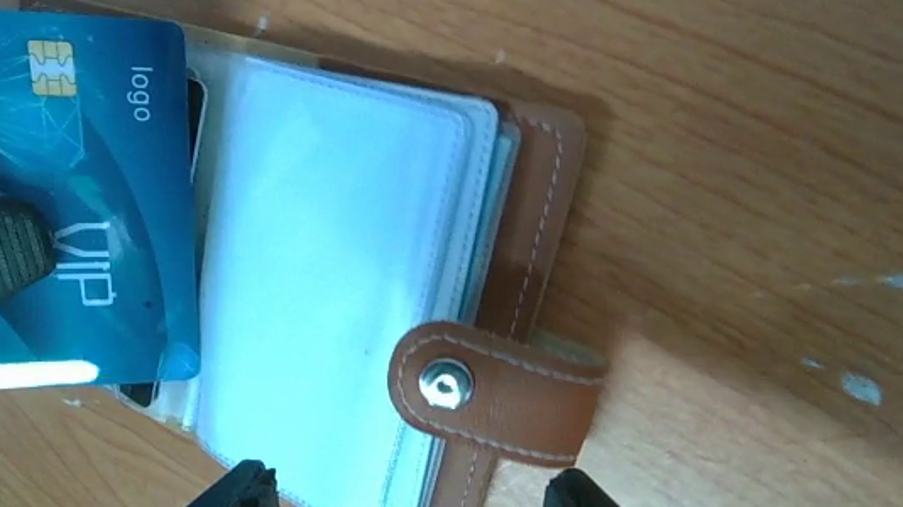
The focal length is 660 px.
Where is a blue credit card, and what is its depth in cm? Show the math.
Pixel: (53, 110)
Edge pixels: (37, 13), (60, 384)
Apparent size = sqrt((60 - 37)^2 + (384 - 13)^2) = 372 px
Physical size: about 8.1 cm
Distance from the camera = focal length * physical size / apparent size = 660 * 8.1 / 372 = 14.4 cm
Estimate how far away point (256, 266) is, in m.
0.147
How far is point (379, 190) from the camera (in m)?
0.128
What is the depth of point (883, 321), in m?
0.104
